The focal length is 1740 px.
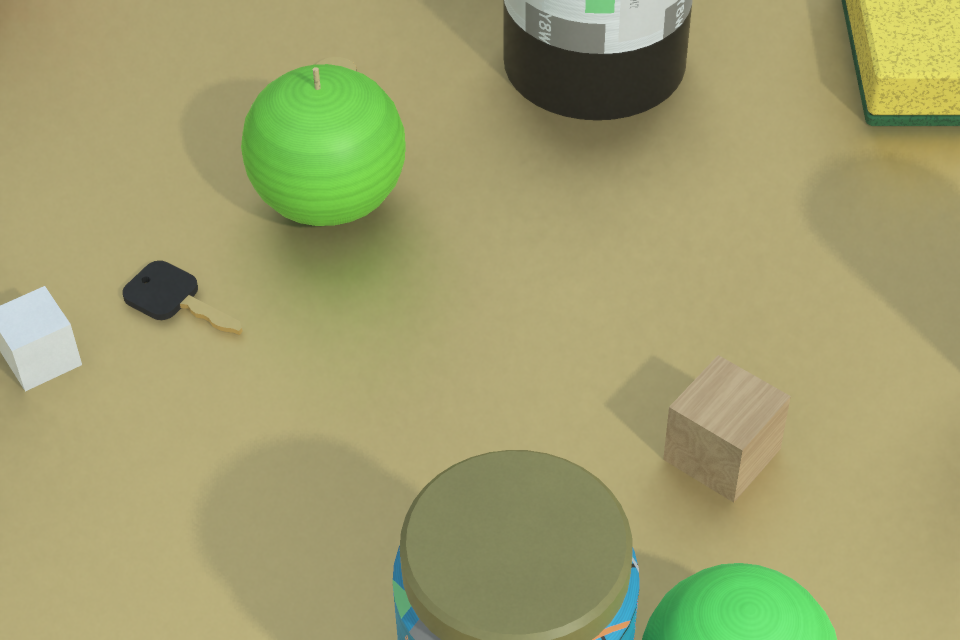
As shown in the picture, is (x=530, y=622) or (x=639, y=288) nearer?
(x=530, y=622)

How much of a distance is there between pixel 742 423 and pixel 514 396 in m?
0.10

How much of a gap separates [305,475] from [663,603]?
166mm

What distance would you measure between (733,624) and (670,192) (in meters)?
0.27

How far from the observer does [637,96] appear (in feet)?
2.64

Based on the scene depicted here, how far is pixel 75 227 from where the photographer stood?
76.8 centimetres

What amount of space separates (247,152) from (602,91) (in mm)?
169

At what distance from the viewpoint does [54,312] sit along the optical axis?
27.59 inches

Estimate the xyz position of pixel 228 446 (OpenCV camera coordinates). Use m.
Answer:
(-0.099, 0.050, 0.686)

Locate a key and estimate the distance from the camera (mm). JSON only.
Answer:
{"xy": [172, 296], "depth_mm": 735}

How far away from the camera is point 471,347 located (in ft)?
2.36

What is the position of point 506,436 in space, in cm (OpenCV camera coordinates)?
(1.0, 4.6, 68.8)

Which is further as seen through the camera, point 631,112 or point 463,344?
point 631,112

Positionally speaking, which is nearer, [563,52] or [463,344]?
[463,344]

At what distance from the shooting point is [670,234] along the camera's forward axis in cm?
76.1

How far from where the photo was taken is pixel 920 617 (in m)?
0.63

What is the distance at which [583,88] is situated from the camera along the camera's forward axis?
797 millimetres

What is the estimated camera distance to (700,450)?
65.9 cm
